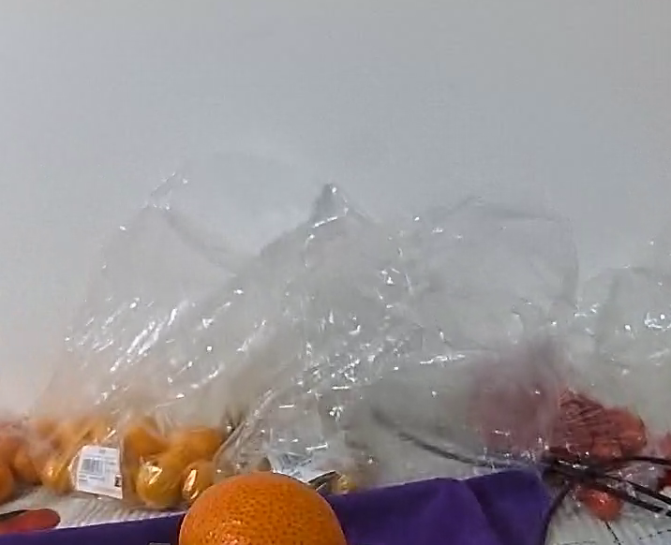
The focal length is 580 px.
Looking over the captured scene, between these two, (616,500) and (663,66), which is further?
(663,66)

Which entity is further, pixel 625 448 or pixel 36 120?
pixel 36 120

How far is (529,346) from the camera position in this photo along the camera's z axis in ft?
1.01

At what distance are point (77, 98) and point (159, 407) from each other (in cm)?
26.5

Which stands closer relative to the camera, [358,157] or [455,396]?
[455,396]

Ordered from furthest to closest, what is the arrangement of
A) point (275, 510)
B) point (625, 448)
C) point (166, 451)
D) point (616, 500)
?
point (166, 451) → point (625, 448) → point (616, 500) → point (275, 510)

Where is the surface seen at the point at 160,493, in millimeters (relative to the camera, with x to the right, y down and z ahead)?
(-121, 152, 366)

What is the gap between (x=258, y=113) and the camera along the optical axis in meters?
0.44

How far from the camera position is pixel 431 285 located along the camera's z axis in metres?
0.27

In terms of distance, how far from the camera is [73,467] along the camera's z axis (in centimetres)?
40.4

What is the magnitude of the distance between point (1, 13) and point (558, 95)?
18.46 inches

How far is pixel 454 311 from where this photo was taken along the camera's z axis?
284 mm

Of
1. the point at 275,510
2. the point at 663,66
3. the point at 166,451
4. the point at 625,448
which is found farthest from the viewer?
the point at 663,66

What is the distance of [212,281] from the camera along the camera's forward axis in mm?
414

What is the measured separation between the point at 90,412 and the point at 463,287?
30.6 cm

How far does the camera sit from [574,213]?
455 millimetres

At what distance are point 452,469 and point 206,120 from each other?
0.32 metres

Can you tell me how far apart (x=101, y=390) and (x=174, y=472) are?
9.2 centimetres

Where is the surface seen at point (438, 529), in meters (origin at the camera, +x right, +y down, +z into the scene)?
(0.059, 0.138, 0.291)

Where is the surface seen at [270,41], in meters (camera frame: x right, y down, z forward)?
(-0.045, -0.184, 0.429)

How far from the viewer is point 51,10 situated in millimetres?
418

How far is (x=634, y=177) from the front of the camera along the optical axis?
1.471ft

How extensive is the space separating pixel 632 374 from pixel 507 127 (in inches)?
8.25
